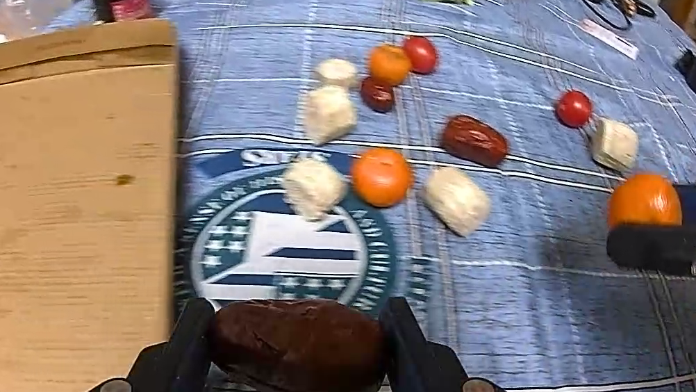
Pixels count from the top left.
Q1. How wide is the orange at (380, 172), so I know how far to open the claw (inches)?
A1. 1.3

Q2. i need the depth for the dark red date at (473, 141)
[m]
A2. 0.243

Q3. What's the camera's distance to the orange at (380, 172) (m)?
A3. 0.220

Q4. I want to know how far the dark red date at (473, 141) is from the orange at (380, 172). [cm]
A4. 7.1

